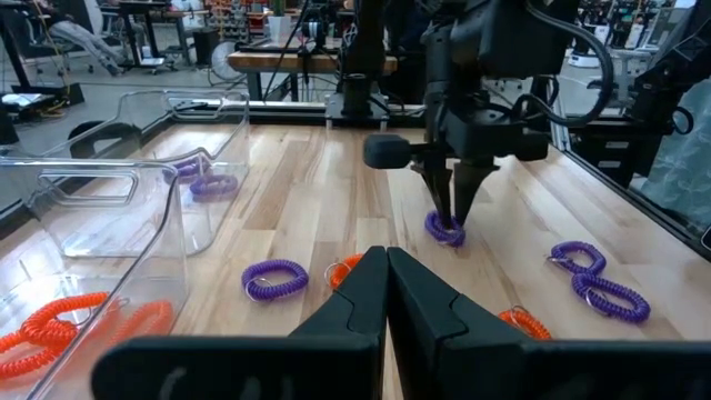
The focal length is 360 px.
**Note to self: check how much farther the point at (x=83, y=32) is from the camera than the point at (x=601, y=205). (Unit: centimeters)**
about 288 centimeters

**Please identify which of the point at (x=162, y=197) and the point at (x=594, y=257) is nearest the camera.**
the point at (x=162, y=197)

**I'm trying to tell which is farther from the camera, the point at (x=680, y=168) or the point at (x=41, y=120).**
the point at (x=41, y=120)

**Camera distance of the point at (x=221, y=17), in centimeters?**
about 355 centimeters

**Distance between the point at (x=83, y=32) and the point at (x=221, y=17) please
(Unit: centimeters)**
about 126 centimeters

